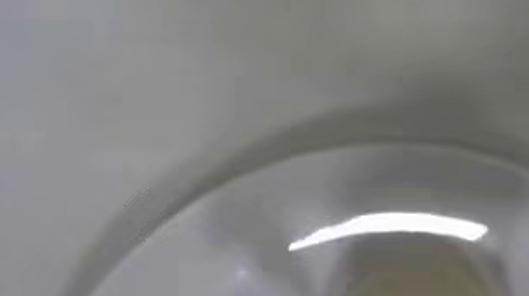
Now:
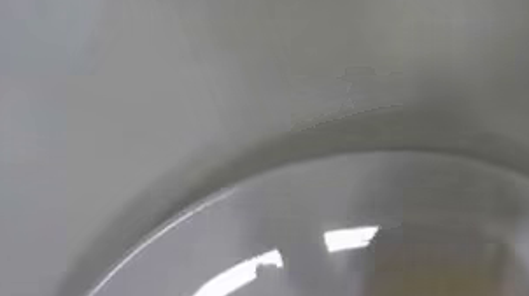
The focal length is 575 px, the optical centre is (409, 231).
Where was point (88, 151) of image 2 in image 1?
[93, 143]
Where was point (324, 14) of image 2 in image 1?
[326, 11]
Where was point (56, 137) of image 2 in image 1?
[61, 129]
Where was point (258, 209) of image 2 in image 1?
[262, 201]
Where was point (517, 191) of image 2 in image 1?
[512, 186]
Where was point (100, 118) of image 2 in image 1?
[105, 110]
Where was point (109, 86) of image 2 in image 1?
[113, 79]
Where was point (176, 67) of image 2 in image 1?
[179, 61]
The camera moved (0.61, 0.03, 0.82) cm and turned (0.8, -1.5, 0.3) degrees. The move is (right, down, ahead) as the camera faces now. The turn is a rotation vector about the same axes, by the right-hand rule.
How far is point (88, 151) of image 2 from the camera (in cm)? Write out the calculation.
Match in image 1: (93, 143)
Lens distortion: small
Without the rotation = (93, 143) rotated by (-0.8, 1.5, -0.3) degrees = (113, 154)
Shift in x = 113 - 88 = 25 px
Pixels from centre = 113 - 409 = -296 px
Depth = (focal length * move right - pixels from centre * move ahead) / shift = (575 * 0.61 - (-296) * 0.82) / 25 = (350.75 - (-242.72)) / 25 = 593.47 / 25 = 23.7 cm
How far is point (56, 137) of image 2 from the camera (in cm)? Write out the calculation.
Match in image 1: (61, 129)
Lens distortion: small
Without the rotation = (61, 129) rotated by (-0.8, 1.5, -0.3) degrees = (82, 141)
Shift in x = 82 - 56 = 26 px
Pixels from centre = 82 - 409 = -327 px
Depth = (focal length * move right - pixels from centre * move ahead) / shift = (575 * 0.61 - (-327) * 0.82) / 26 = (350.75 - (-268.14)) / 26 = 618.89 / 26 = 23.8 cm
